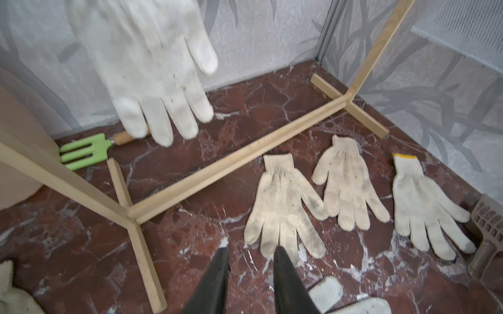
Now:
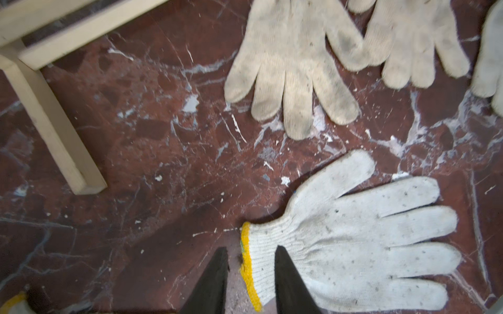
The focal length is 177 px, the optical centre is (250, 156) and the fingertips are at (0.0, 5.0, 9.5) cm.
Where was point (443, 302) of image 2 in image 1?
out of view
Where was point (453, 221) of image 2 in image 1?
out of view
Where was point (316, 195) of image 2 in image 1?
out of view
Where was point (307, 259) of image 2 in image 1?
out of view
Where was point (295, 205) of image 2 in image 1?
out of view
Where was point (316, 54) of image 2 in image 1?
[297, 210]
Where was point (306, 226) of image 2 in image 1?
out of view
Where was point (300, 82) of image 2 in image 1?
[288, 229]
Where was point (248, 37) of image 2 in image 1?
[257, 201]
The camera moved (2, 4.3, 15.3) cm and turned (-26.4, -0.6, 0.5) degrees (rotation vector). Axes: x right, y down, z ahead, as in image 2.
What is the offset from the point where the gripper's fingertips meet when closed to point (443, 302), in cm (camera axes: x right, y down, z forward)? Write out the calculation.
In image 1: out of view, so can't triangulate
Depth ≈ 17.4 cm
Right of the camera ≈ 19.1 cm
Down from the camera ≈ 13.6 cm
Offset = (right, down, depth) - fingertips = (19.1, 13.6, 17.4) - (0.0, 5.0, 9.5) = (19.1, 8.6, 7.9) cm
If I closed now, would that point be between the fingertips? no
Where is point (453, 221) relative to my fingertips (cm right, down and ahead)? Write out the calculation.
In image 1: out of view, so can't triangulate
Depth ≈ 18.4 cm
Right of the camera ≈ 21.2 cm
Down from the camera ≈ 6.4 cm
Offset = (right, down, depth) - fingertips = (21.2, 6.4, 18.4) - (0.0, 5.0, 9.5) = (21.2, 1.4, 8.9) cm
If I closed now, would that point be between the fingertips? no
